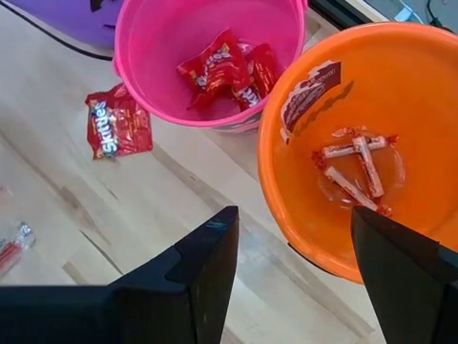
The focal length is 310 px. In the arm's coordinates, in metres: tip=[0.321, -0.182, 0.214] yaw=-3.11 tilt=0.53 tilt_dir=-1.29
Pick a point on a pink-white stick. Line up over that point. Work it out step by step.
Pink-white stick: at (361, 143)
Spot straight below the gripper: (312, 220)
Error right in the image ≈ 0.045 m
Error up in the image ≈ 0.073 m
Image right, in the arm's axes = (cos(yaw), sin(yaw)) = (cos(-3.11), sin(-3.11)) = (-1.000, -0.032)
Image up, in the arm's axes = (-sin(yaw), cos(yaw)) = (0.032, -1.000)
Move = error right × image right + error up × image up = 0.045 × (-1.000, -0.032) + 0.073 × (0.032, -1.000) = (-0.043, -0.074) m
Target = tip + move = (0.321, -0.182) + (-0.043, -0.074) = (0.278, -0.256) m
Length of the move = √((-0.043)² + (-0.074)²) = 0.086 m
Lined up before the move (within 0.02 m)? 0.086 ≥ 0.02, so no
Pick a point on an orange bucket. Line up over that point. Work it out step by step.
Orange bucket: at (405, 80)
Spot straight below the gripper: (312, 220)
Error right in the image ≈ 0.071 m
Error up in the image ≈ 0.104 m
Image right, in the arm's axes = (cos(yaw), sin(yaw)) = (cos(-3.11), sin(-3.11)) = (-1.000, -0.032)
Image up, in the arm's axes = (-sin(yaw), cos(yaw)) = (0.032, -1.000)
Move = error right × image right + error up × image up = 0.071 × (-1.000, -0.032) + 0.104 × (0.032, -1.000) = (-0.068, -0.106) m
Target = tip + move = (0.321, -0.182) + (-0.068, -0.106) = (0.253, -0.288) m
Length of the move = √((-0.068)² + (-0.106)²) = 0.126 m
Lined up before the move (within 0.02 m)? 0.126 ≥ 0.02, so no
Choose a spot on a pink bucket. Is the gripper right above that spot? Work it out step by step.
Pink bucket: at (167, 29)
Spot straight below the gripper: (312, 220)
Error right in the image ≈ -0.130 m
Error up in the image ≈ 0.173 m
Image right, in the arm's axes = (cos(yaw), sin(yaw)) = (cos(-3.11), sin(-3.11)) = (-1.000, -0.032)
Image up, in the arm's axes = (-sin(yaw), cos(yaw)) = (0.032, -1.000)
Move = error right × image right + error up × image up = -0.130 × (-1.000, -0.032) + 0.173 × (0.032, -1.000) = (0.136, -0.169) m
Target = tip + move = (0.321, -0.182) + (0.136, -0.169) = (0.457, -0.351) m
Length of the move = √(0.136² + (-0.169)²) = 0.217 m
Lined up (within 0.02 m)? 0.217 ≥ 0.02, so no
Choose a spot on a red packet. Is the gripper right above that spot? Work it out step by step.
Red packet: at (118, 137)
Spot straight below the gripper: (312, 220)
Error right in the image ≈ -0.214 m
Error up in the image ≈ 0.091 m
Image right, in the arm's axes = (cos(yaw), sin(yaw)) = (cos(-3.11), sin(-3.11)) = (-1.000, -0.032)
Image up, in the arm's axes = (-sin(yaw), cos(yaw)) = (0.032, -1.000)
Move = error right × image right + error up × image up = -0.214 × (-1.000, -0.032) + 0.091 × (0.032, -1.000) = (0.217, -0.084) m
Target = tip + move = (0.321, -0.182) + (0.217, -0.084) = (0.538, -0.266) m
Length of the move = √(0.217² + (-0.084)²) = 0.233 m
Lined up (within 0.02 m)? 0.233 ≥ 0.02, so no
